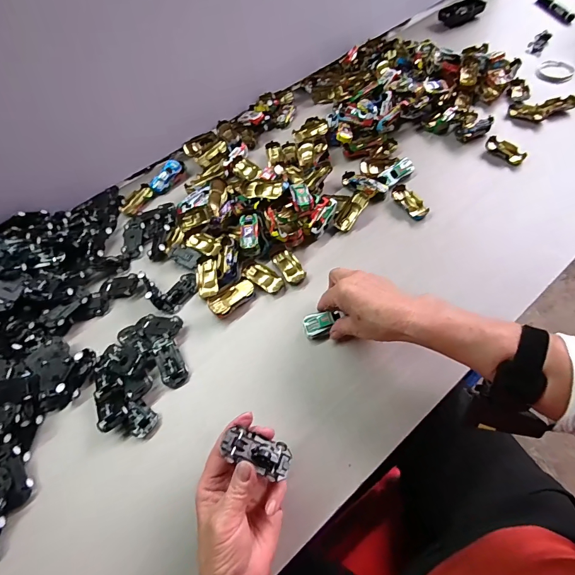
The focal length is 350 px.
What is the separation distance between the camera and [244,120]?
2.144ft

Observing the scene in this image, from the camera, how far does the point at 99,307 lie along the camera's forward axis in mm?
492

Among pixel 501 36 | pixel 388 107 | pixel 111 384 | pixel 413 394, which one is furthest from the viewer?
pixel 501 36

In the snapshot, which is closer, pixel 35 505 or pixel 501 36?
pixel 35 505

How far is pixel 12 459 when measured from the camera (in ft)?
1.308

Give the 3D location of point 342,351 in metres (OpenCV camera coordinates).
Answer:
(0.067, 0.077, 0.428)

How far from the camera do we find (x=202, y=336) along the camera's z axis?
1.517ft

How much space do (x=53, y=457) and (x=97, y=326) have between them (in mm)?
159

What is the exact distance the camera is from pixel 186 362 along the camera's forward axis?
44.6 centimetres

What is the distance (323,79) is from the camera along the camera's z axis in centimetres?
69.1

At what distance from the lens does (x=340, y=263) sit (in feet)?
1.624

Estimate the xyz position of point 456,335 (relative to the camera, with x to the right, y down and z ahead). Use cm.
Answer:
(15.4, 4.4, 31.9)

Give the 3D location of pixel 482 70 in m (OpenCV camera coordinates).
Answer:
(0.361, -0.403, 0.624)

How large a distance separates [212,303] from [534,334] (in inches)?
14.04

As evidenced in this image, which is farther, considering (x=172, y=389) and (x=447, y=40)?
(x=447, y=40)

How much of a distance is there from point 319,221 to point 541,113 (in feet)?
1.454

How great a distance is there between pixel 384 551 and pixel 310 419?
27.0cm

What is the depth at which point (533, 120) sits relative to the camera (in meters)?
0.575

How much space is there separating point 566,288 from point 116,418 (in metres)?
1.363

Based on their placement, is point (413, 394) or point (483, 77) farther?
point (483, 77)

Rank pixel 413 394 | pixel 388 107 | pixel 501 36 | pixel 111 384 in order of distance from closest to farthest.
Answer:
pixel 413 394, pixel 111 384, pixel 388 107, pixel 501 36

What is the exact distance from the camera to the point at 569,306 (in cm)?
113.6

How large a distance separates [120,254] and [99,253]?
0.089 feet
